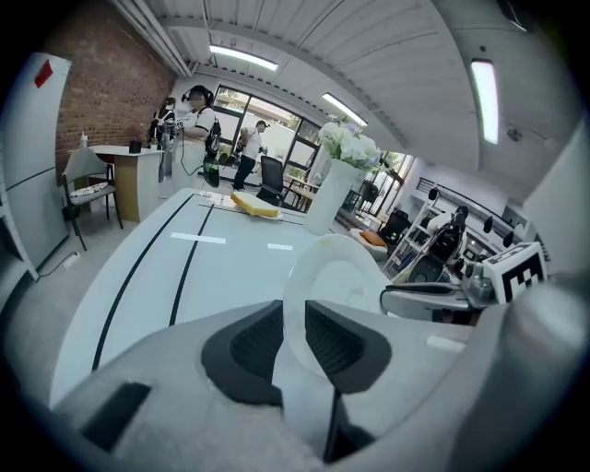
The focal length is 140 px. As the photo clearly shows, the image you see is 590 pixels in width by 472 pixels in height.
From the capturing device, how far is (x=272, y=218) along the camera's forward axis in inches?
15.73

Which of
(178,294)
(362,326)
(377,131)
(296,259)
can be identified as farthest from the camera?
(377,131)

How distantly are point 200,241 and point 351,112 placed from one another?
11.198 feet

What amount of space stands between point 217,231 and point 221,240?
0.030m

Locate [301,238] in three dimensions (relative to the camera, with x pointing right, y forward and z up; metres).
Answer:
(0.020, 0.381, -0.018)

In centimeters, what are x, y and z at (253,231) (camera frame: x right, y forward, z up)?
(-9.5, 31.9, 0.0)

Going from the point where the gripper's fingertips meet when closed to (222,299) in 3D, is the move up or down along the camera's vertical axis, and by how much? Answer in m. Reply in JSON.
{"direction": "down", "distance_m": 0.032}

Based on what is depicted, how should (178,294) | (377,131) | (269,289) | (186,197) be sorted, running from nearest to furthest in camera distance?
(178,294), (269,289), (186,197), (377,131)

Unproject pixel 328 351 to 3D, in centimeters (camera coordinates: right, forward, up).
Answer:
(2.2, 7.1, -7.6)

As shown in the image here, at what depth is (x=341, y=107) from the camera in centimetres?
216.5

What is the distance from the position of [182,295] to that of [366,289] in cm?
22.3

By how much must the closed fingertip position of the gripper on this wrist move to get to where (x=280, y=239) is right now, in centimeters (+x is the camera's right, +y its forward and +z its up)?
(-4.2, 22.6, 3.5)

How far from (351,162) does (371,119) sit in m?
3.517

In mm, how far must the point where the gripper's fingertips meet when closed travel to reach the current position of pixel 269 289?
102

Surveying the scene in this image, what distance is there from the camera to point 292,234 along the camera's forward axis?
0.382 metres

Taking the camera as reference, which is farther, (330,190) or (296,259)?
(330,190)

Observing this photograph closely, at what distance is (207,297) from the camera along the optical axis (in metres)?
0.147

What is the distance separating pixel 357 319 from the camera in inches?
2.74

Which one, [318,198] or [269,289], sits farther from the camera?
[318,198]

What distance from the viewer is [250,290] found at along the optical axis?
0.595 feet

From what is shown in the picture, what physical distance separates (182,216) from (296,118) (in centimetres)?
467.6

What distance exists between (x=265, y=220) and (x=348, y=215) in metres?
4.290

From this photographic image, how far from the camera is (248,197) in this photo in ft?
1.344

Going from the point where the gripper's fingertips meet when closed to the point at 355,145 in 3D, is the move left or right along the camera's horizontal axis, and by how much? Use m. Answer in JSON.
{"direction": "right", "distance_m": 0.145}

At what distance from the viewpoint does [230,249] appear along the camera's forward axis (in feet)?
0.785

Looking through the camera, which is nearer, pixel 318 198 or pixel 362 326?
pixel 362 326

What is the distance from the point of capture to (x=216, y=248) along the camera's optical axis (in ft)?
0.740
